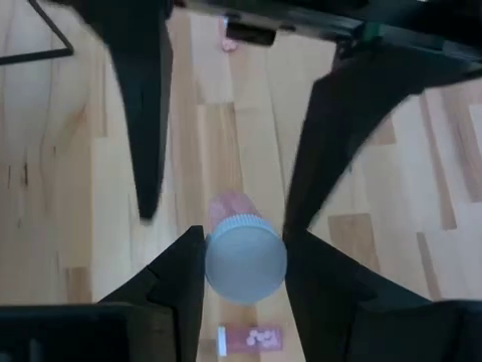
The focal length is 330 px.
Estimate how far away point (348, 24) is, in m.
0.102
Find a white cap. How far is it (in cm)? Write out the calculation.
Location: (246, 259)
Endpoints: (246, 214), (246, 304)
Apparent span = 304 - 214 = 90 px
Real span ≈ 2.8 cm
Distance from the camera = focal length × real span / apparent span = 330 × 2.8 / 90 = 10.3 cm
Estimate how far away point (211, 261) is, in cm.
9.9
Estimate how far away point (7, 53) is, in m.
0.425
